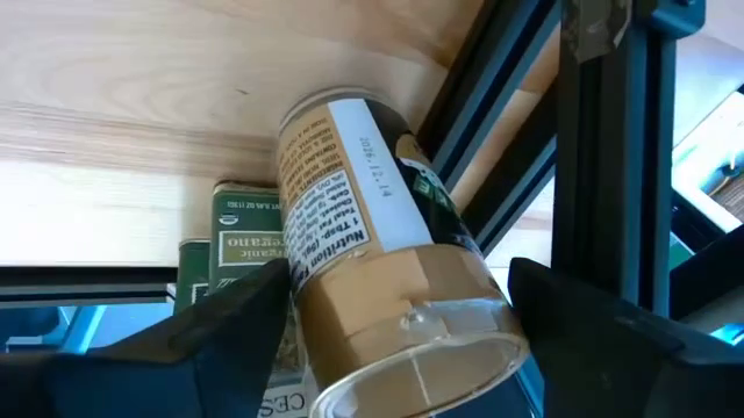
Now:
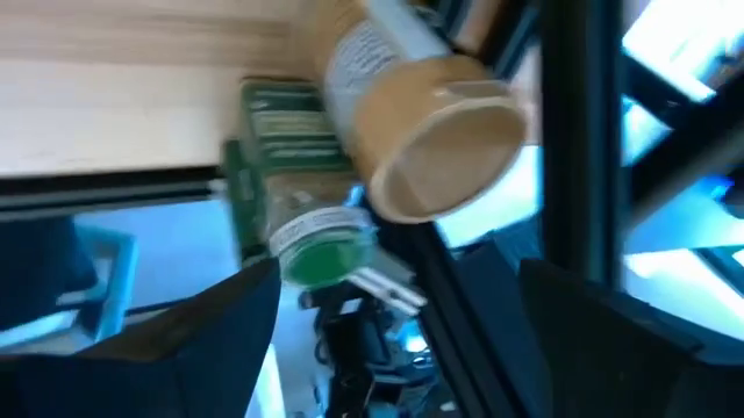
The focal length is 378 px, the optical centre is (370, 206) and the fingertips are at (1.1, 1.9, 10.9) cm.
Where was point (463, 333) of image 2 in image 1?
out of view
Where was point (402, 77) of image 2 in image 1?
[367, 277]
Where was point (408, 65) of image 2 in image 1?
[376, 259]
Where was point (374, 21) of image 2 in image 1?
[350, 174]
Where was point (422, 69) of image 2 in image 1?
[392, 268]
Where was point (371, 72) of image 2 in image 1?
[334, 248]
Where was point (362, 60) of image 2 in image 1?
[326, 227]
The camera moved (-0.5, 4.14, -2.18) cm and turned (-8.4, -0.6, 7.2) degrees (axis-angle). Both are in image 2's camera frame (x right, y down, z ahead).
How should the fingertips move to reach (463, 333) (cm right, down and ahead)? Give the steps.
Match in image 1: out of view, so can't triangulate
Depth by eye ≈ 18.7 cm
Right of the camera = (x − centre x) × depth ÷ focal length = (463 − 370) × 18.7 ÷ 378 = 4.6 cm
Down from the camera = (y − centre y) × depth ÷ focal length = (333 − 206) × 18.7 ÷ 378 = 6.3 cm
Offset = (right, down, depth) − fingertips = (4.6, 6.3, 18.7) − (1.1, 1.9, 10.9) = (3.5, 4.4, 7.8) cm
Between the fingers? no
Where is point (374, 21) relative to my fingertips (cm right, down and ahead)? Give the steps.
Match in image 1: (350, 174)
Lens distortion: small
With the camera's turn undone = (350, 174) rotated by (8.4, 0.6, -7.2) degrees = (346, 120)
Disparity in y = 120 − 21 = 99 px
Pixels from centre = 120 − 206 = -86 px
Depth = (focal length × move down − pixels from centre × move ahead) ÷ disparity = (378 × 4.14 − (-86) × (-2.18)) ÷ 99 = (1564.92 − 187.48) ÷ 99 = 1377.44 ÷ 99 = 13.9 cm
Right of the camera = (x − centre x) × depth ÷ focal length = (374 − 370) × 13.9 ÷ 378 = 0.1 cm
Down from the camera = (y − centre y) × depth ÷ focal length = (21 − 206) × 13.9 ÷ 378 = -6.8 cm
Offset = (right, down, depth) − fingertips = (0.1, -6.8, 13.9) − (1.1, 1.9, 10.9) = (-1.0, -8.7, 3.0) cm
Between the fingers? no
